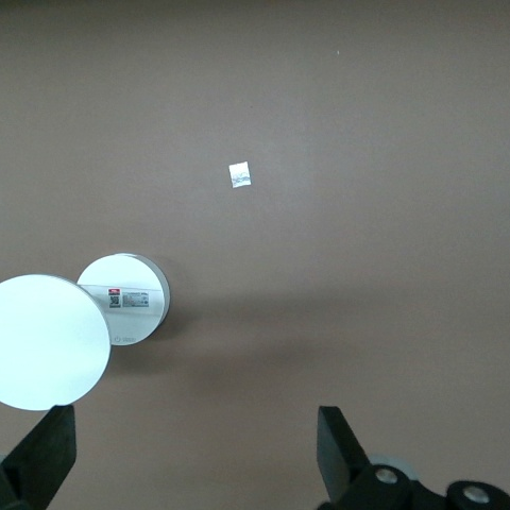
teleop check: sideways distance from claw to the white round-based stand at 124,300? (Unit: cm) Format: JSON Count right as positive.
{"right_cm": -11.7}

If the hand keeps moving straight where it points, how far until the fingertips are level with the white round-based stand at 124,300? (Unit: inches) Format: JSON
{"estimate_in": 14.4}

